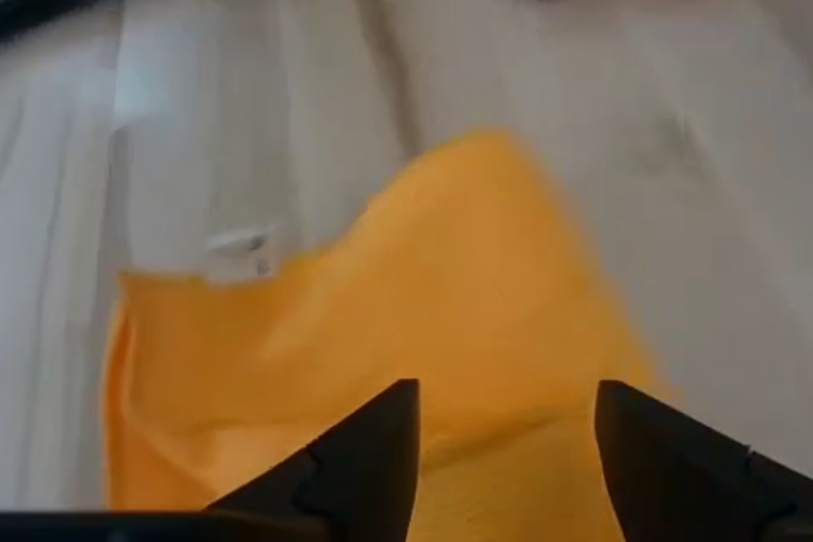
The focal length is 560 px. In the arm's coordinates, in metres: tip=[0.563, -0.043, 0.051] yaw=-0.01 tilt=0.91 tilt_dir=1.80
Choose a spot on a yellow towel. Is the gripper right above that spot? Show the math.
Yellow towel: pixel (454, 298)
Spot straight below the gripper: (554, 466)
Error right in the picture: about -0.026 m
Error up in the picture: about 0.051 m
Picture right, in the arm's axes = (cos(yaw), sin(yaw)) = (cos(-0.01), sin(-0.01)) = (1.000, -0.010)
Picture up, in the arm's axes = (-sin(yaw), cos(yaw)) = (0.010, 1.000)
Move = error right * picture right + error up * picture up = -0.026 * (1.000, -0.010) + 0.051 * (0.010, 1.000) = (-0.025, 0.051) m
Goal = tip + move = (0.563, -0.043) + (-0.025, 0.051) = (0.538, 0.008) m
Length of the move = sqrt((-0.025)^2 + 0.051^2) = 0.057 m
Lined up (within 0.02 m)? 0.057 >= 0.02, so no
